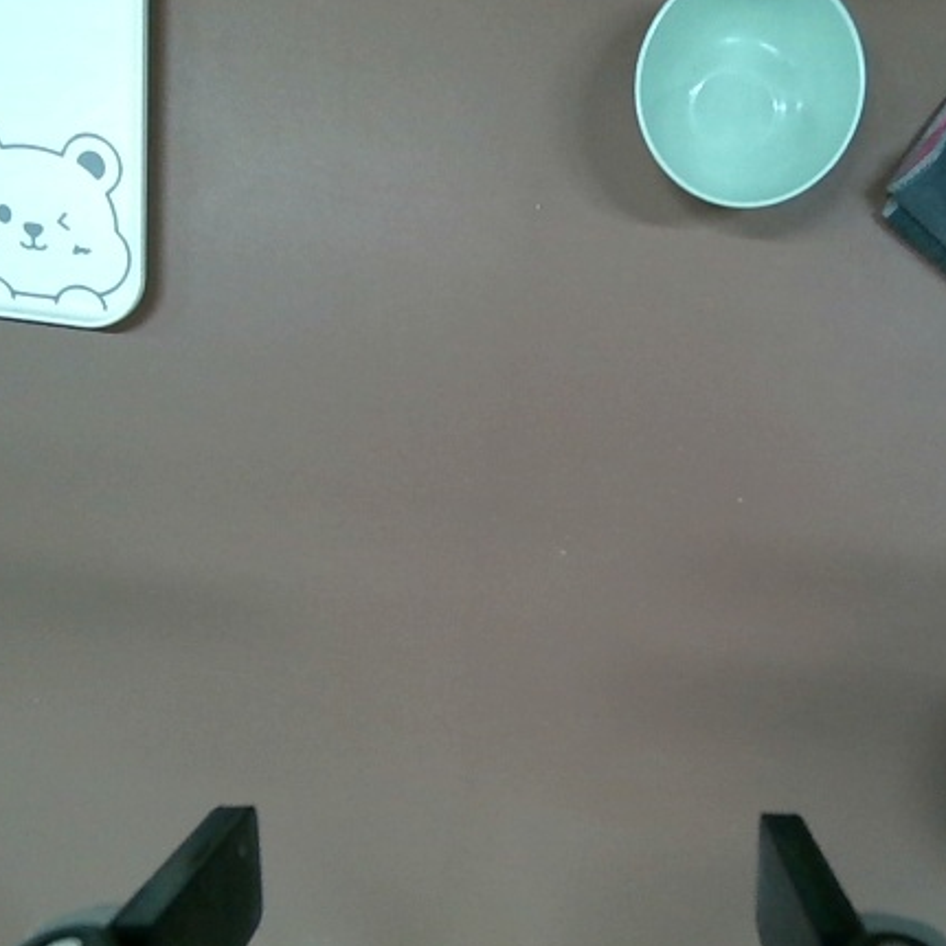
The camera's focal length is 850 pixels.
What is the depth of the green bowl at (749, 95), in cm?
44.7
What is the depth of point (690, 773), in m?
0.59
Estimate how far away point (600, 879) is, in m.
0.60
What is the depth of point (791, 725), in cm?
57.8
